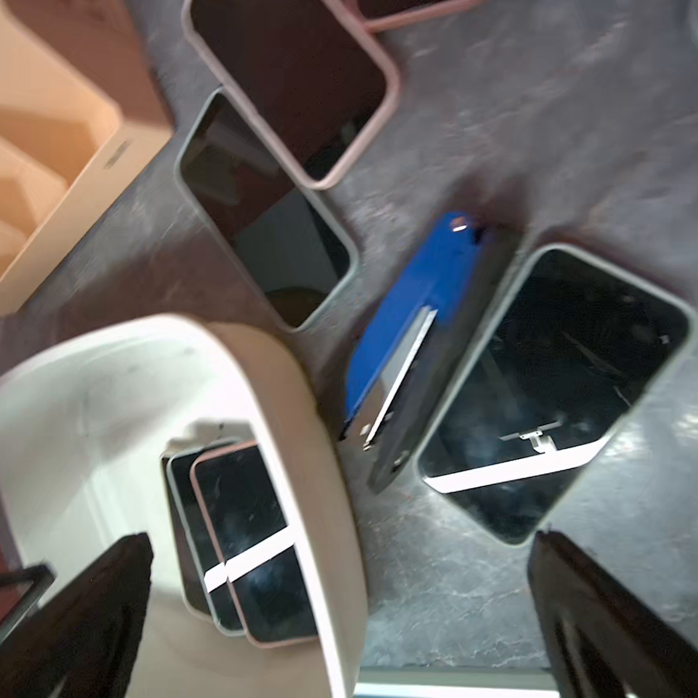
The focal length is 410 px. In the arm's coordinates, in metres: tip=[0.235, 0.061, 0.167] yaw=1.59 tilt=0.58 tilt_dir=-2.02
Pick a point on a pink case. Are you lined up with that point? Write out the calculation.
Pink case: at (348, 20)
Going straight down, the gripper lands at: (477, 371)
Offset right in the picture ≈ -0.078 m
Offset up in the picture ≈ 0.174 m
Picture right, in the arm's axes = (cos(yaw), sin(yaw)) = (cos(1.59), sin(1.59)) = (-0.019, 1.000)
Picture up, in the arm's axes = (-sin(yaw), cos(yaw)) = (-1.000, -0.019)
Move = offset right × picture right + offset up × picture up = -0.078 × (-0.019, 1.000) + 0.174 × (-1.000, -0.019) = (-0.173, -0.081) m
New position = tip + move = (0.235, 0.061) + (-0.173, -0.081) = (0.062, -0.020) m
Length of the move = √((-0.173)² + (-0.081)²) = 0.191 m
Lined up (within 0.02 m)? 0.191 ≥ 0.02, so no
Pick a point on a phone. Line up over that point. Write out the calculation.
Phone: at (230, 477)
Going straight down, the gripper lands at: (477, 371)
Offset right in the picture ≈ -0.167 m
Offset up in the picture ≈ -0.099 m
Picture right, in the arm's axes = (cos(yaw), sin(yaw)) = (cos(1.59), sin(1.59)) = (-0.019, 1.000)
Picture up, in the arm's axes = (-sin(yaw), cos(yaw)) = (-1.000, -0.019)
Move = offset right × picture right + offset up × picture up = -0.167 × (-0.019, 1.000) + (-0.099) × (-1.000, -0.019) = (0.102, -0.165) m
New position = tip + move = (0.235, 0.061) + (0.102, -0.165) = (0.337, -0.104) m
Length of the move = √(0.102² + (-0.165)²) = 0.194 m
Lined up already (within 0.02 m)? 0.194 ≥ 0.02, so no
